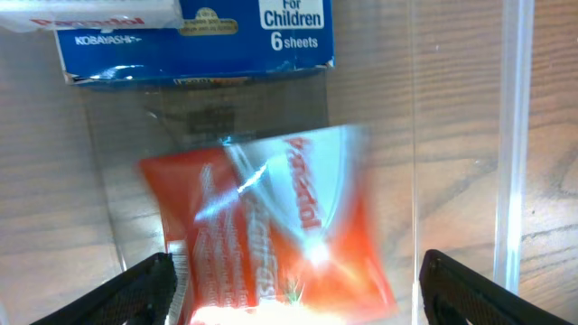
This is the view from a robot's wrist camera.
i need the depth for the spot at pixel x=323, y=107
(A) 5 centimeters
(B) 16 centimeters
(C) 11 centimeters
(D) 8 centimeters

(B) 16 centimeters

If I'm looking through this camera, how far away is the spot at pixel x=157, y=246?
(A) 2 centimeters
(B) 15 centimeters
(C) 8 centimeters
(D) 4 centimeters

(B) 15 centimeters

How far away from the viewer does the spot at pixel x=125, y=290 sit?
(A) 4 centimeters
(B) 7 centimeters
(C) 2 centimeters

(B) 7 centimeters

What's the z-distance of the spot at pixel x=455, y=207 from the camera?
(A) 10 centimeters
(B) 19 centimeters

(B) 19 centimeters

